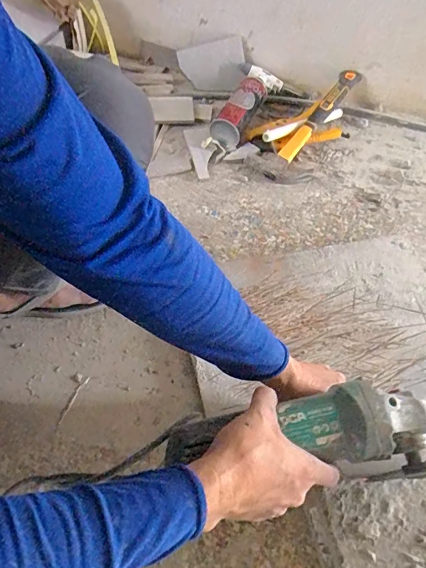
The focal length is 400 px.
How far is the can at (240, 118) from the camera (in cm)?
84.5
